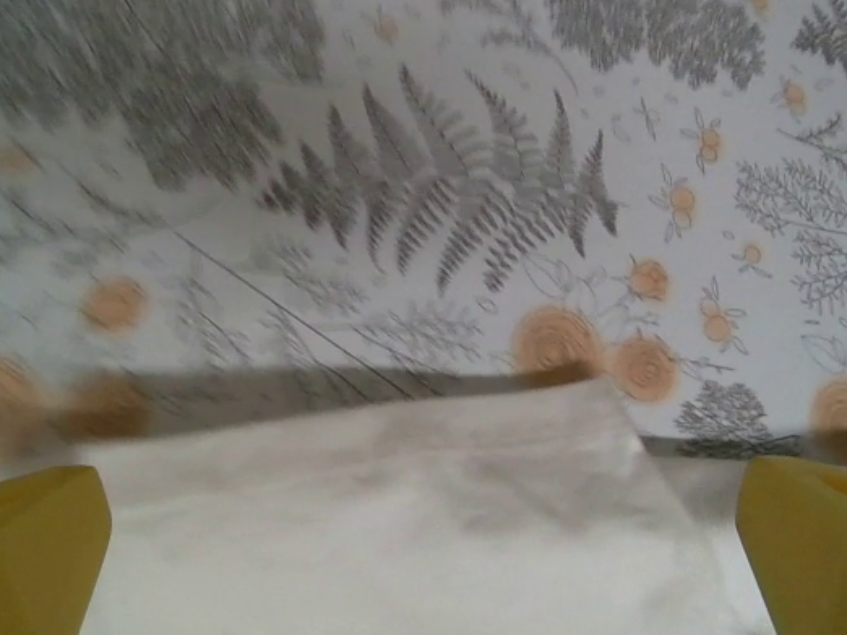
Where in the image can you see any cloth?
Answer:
[372, 535]
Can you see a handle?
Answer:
No.
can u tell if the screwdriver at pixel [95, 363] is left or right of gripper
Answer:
There isn't a screwdriver in this view.
